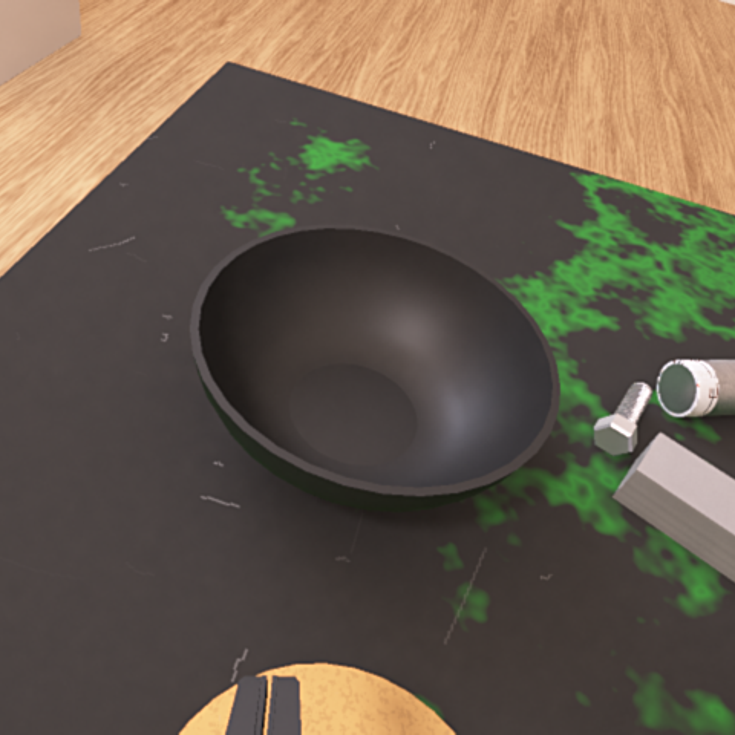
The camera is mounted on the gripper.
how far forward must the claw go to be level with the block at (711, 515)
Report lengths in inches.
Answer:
Roughly 5 in ahead of the tips.
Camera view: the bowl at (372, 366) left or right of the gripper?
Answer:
Right, that's it.
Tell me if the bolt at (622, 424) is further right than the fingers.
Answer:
yep
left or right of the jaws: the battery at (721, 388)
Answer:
Right, as far as I can tell.
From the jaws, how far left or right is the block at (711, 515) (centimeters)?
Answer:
Something like 16 cm to the right.
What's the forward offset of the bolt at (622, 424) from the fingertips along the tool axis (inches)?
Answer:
Roughly 7 in ahead of the tips.
